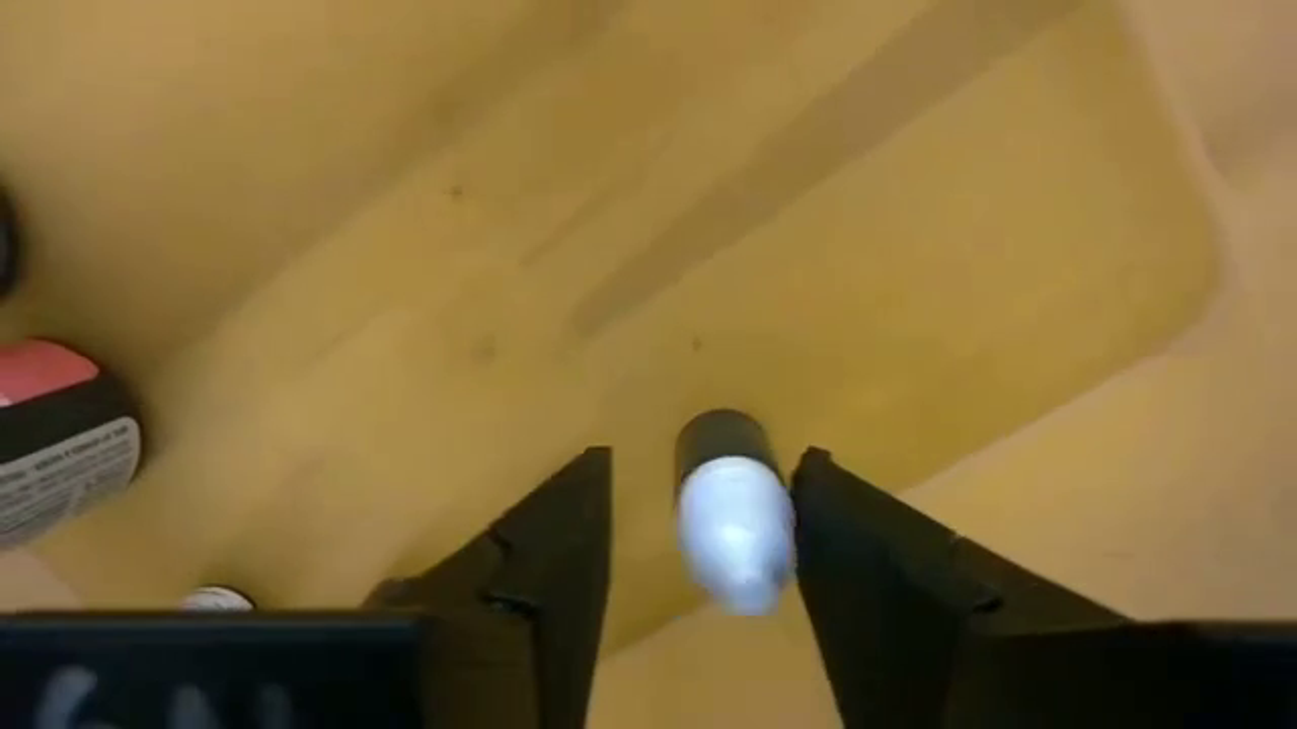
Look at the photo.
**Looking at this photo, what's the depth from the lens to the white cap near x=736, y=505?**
About 0.096 m.

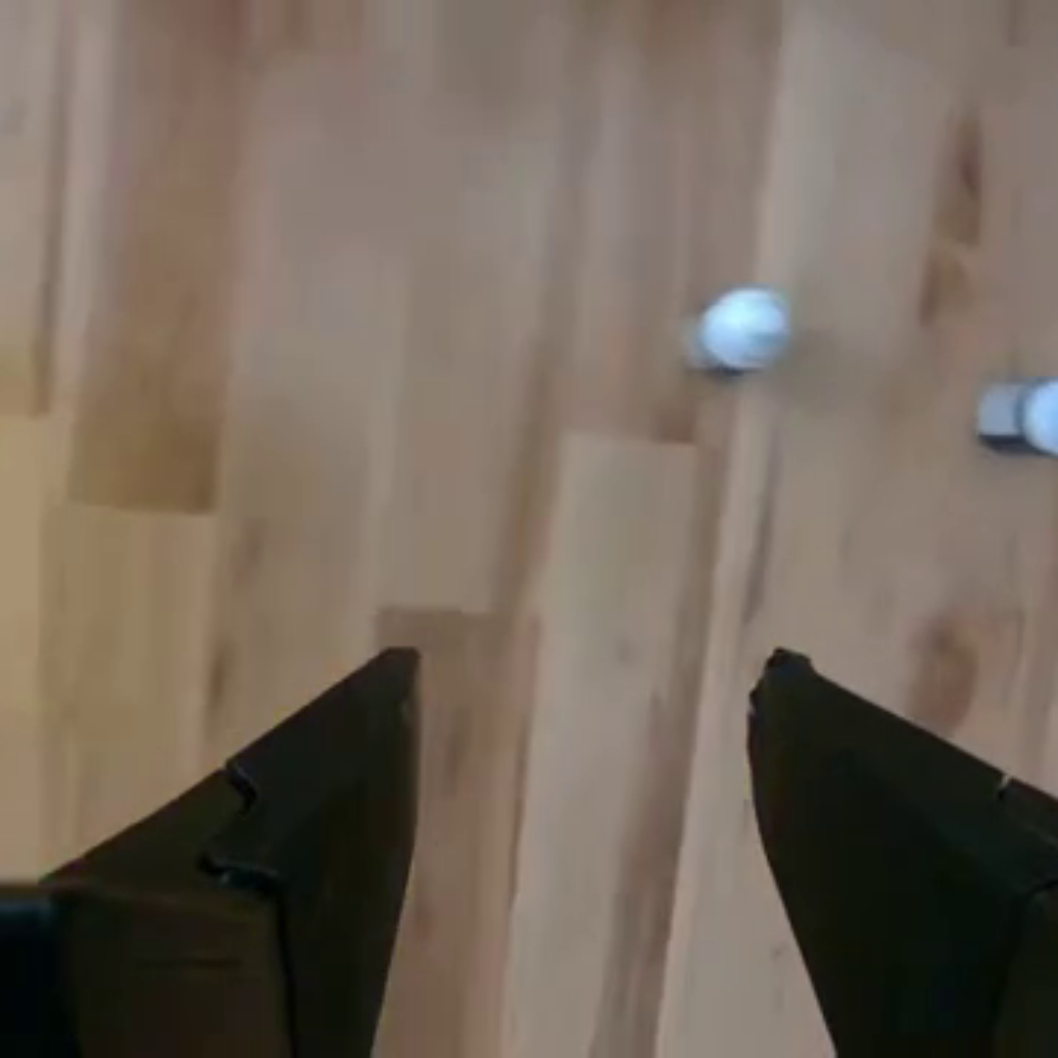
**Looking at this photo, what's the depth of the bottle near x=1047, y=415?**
About 0.218 m.

